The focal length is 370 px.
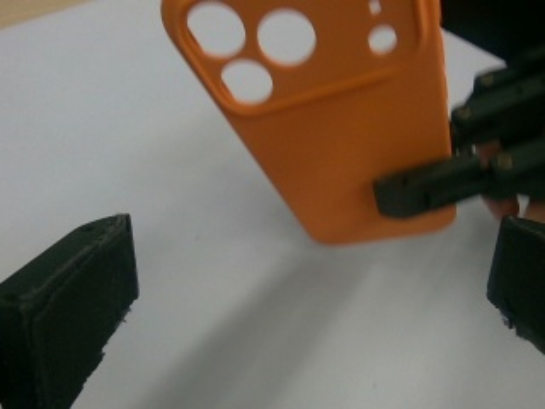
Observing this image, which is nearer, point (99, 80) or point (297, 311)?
point (297, 311)

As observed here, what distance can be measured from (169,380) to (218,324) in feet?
0.115

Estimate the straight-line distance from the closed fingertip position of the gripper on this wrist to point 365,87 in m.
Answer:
0.049

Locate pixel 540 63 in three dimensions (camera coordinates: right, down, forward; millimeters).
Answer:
(117, -61, 158)

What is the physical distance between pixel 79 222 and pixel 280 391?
0.480 feet

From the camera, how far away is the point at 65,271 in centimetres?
6.6

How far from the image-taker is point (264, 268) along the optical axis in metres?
0.219

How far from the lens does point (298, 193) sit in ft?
0.525

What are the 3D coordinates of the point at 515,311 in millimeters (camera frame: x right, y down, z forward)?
(53, 23, 79)

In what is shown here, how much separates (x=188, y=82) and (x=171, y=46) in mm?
48

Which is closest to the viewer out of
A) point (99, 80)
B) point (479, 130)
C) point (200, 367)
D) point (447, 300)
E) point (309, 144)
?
point (309, 144)

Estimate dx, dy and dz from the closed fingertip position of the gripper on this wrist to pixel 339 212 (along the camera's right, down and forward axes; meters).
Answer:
(0.020, -0.004, 0.059)

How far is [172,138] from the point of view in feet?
0.863

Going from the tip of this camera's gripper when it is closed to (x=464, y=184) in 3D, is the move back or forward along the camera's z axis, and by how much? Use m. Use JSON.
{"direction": "forward", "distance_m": 0.031}

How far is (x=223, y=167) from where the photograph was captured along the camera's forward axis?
0.841 feet

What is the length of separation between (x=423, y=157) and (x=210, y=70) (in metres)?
0.088

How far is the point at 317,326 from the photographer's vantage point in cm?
20.5

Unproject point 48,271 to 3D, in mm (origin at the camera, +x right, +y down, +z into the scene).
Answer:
(-39, 12, 64)

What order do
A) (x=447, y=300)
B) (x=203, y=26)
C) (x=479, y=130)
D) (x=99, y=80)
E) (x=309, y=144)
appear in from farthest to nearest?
(x=203, y=26), (x=99, y=80), (x=447, y=300), (x=479, y=130), (x=309, y=144)

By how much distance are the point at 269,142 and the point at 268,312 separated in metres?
0.109

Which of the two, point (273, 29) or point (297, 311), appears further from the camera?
point (273, 29)

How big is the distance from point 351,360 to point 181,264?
4.23 inches

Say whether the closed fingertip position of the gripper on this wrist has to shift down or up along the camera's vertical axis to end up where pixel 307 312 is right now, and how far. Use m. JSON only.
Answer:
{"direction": "down", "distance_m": 0.053}

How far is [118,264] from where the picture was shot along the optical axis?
8.1 centimetres

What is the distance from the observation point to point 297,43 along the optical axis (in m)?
0.354

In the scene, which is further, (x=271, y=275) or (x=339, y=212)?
(x=271, y=275)

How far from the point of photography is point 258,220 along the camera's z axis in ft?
0.776
